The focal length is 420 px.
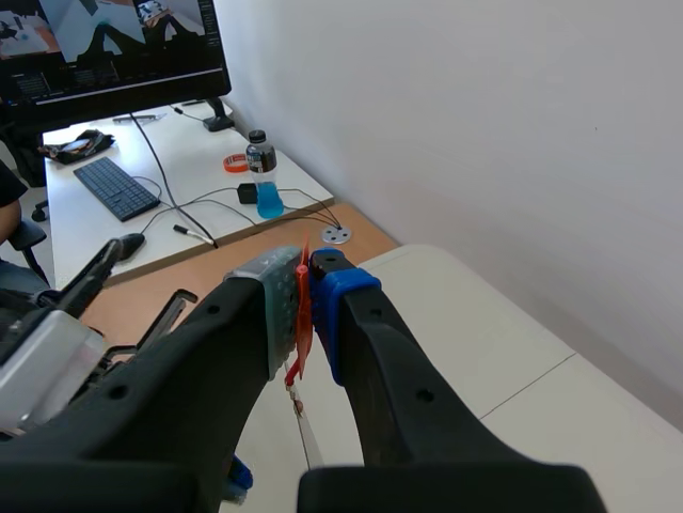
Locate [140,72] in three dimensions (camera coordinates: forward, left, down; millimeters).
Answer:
(1189, 597, -523)

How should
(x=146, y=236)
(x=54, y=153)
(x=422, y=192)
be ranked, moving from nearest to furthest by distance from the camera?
1. (x=422, y=192)
2. (x=146, y=236)
3. (x=54, y=153)

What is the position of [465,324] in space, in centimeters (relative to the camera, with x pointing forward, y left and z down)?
(52.2, -14.8, 8.8)

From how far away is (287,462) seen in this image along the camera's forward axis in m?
0.400

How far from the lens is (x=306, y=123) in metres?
1.178

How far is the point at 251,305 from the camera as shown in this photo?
0.315 feet

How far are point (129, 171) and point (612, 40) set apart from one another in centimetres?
128.7

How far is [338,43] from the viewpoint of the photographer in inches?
35.68

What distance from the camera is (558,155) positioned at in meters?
0.562

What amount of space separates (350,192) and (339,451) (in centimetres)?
78.2

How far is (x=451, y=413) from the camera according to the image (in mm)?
62

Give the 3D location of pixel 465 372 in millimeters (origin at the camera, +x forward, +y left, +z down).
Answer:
(468, -133, 133)

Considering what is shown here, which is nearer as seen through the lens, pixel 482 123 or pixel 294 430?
pixel 294 430

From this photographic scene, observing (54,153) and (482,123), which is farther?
(54,153)

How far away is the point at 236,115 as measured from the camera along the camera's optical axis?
1669 millimetres

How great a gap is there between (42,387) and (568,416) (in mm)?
448

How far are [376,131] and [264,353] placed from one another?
857 millimetres

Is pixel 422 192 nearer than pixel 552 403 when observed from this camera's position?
No

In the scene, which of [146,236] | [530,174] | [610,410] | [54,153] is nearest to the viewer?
[610,410]

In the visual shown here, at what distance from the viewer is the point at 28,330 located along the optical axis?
0.159 m

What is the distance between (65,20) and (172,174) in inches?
17.96

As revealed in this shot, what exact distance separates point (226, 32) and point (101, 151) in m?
0.597

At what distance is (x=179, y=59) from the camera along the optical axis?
1216 mm
